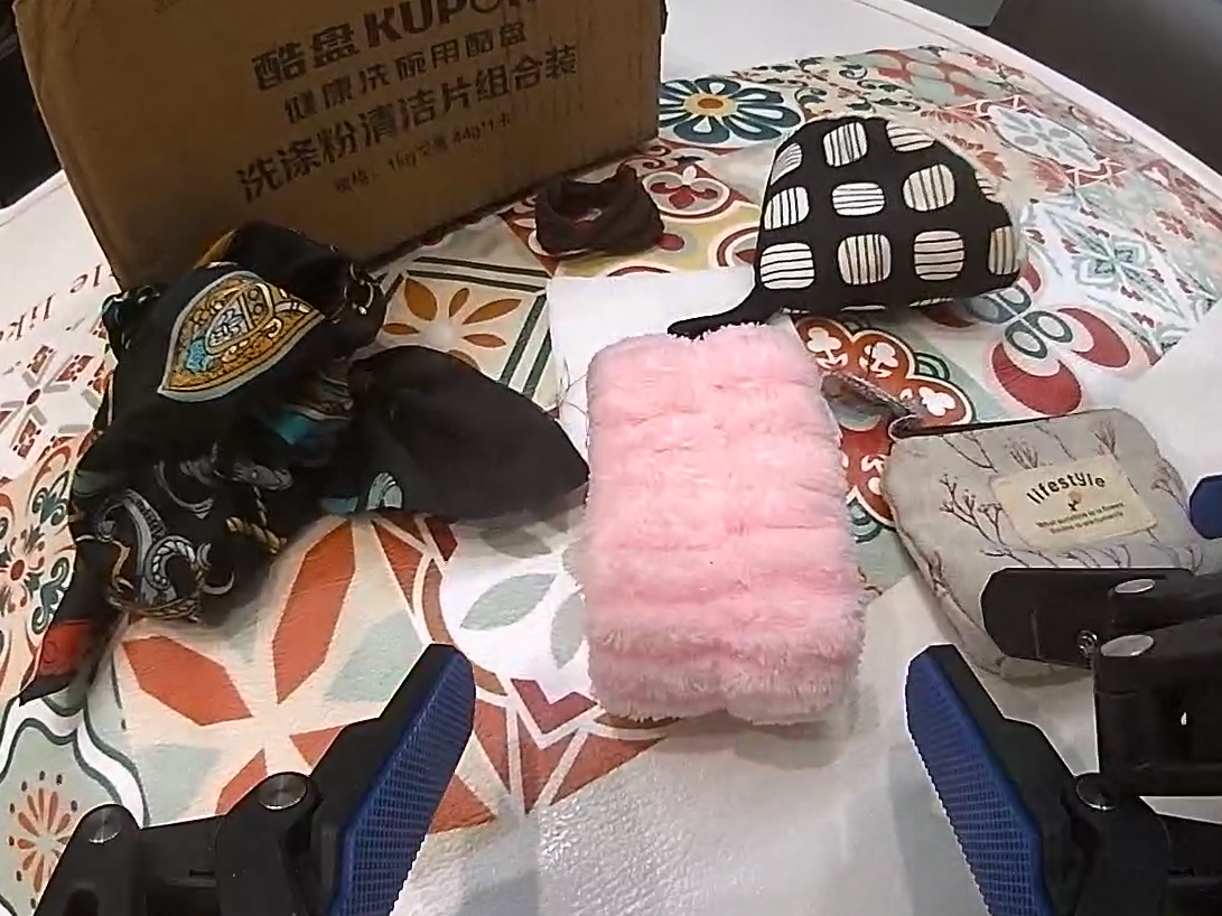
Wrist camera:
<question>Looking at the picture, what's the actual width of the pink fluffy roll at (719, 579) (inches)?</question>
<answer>2.0 inches</answer>
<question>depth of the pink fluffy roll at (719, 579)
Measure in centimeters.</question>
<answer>12.2 centimeters</answer>
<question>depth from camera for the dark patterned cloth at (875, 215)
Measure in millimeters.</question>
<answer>204 millimeters</answer>
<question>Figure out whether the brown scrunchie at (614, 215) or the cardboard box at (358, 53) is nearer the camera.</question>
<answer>The cardboard box</answer>
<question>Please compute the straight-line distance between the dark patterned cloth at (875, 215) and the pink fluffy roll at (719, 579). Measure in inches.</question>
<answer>5.6 inches</answer>
